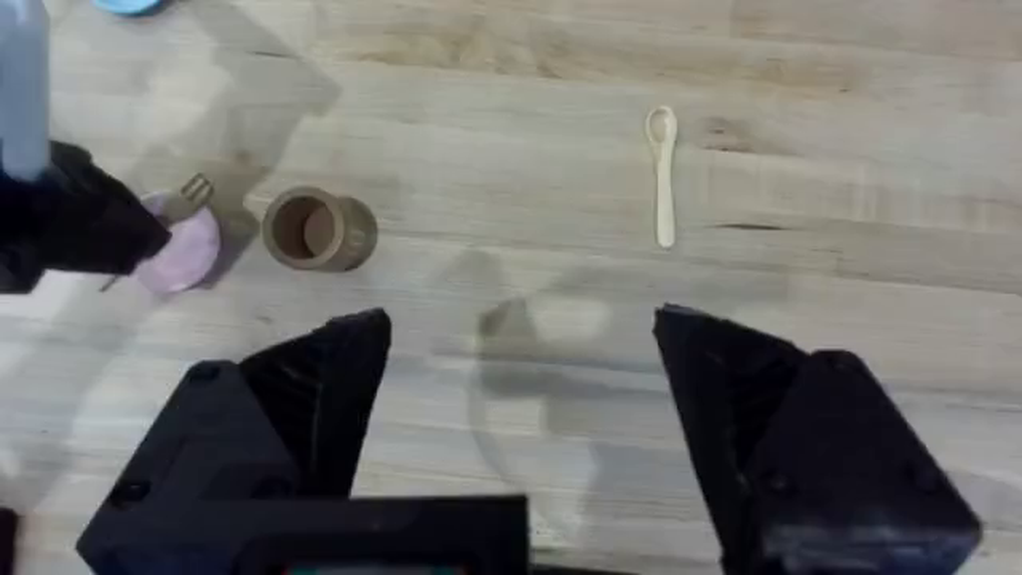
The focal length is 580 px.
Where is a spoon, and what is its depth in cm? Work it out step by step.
Location: (663, 173)
Endpoints: (661, 106), (661, 246)
Span in pixels = 246 - 106 = 140 px
True span ≈ 11.2 cm
Distance = focal length · true span / span in pixels = 580 · 11.2 / 140 = 46.4 cm
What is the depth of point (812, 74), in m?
0.465
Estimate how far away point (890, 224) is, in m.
0.460
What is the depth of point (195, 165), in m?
0.464
